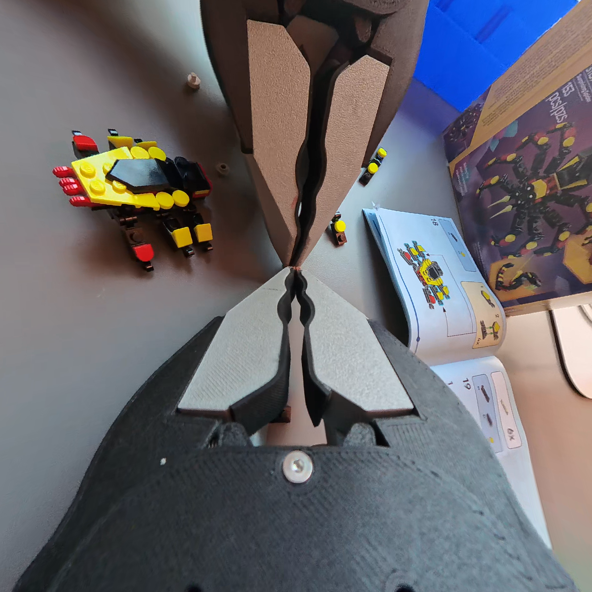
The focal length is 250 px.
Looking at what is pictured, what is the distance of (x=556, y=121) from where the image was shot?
0.576 feet

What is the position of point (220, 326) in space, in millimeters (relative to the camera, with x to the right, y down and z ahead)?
(-28, 11, 92)

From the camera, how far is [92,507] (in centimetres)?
4.7

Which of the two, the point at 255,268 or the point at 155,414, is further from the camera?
the point at 255,268

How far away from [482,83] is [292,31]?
10.77 inches

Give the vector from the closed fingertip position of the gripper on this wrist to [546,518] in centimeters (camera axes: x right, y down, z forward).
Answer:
(18.5, 17.7, 3.0)

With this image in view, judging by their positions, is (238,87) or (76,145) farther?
(76,145)

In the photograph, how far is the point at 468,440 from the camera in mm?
58

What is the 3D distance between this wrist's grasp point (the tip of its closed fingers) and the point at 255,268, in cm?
2.5

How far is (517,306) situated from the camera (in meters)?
0.192

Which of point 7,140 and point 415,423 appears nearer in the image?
point 415,423

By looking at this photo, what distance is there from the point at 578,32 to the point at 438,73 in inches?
4.69

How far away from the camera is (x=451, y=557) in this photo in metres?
0.039

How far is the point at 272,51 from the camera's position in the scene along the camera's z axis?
0.302 ft

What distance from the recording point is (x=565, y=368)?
23.4 centimetres

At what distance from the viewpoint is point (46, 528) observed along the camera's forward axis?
0.096 m

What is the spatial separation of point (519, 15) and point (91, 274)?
0.379m

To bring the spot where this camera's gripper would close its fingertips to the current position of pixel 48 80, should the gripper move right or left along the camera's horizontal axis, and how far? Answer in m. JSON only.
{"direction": "left", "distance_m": 0.138}

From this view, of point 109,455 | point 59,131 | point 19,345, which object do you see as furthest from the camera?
point 59,131

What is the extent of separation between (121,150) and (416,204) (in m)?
0.219

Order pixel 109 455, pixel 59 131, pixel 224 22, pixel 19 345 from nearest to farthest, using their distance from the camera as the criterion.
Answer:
pixel 109 455 → pixel 224 22 → pixel 19 345 → pixel 59 131

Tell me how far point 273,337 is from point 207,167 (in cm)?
13.1

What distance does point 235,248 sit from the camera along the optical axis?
0.153m

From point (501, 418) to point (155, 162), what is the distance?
281 millimetres

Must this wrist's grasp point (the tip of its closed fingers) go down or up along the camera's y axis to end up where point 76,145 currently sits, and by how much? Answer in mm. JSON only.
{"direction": "up", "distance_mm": 55}

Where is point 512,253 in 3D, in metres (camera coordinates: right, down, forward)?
(0.170, -0.033, 0.195)

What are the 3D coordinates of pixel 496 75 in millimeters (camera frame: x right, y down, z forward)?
(202, -223, 251)
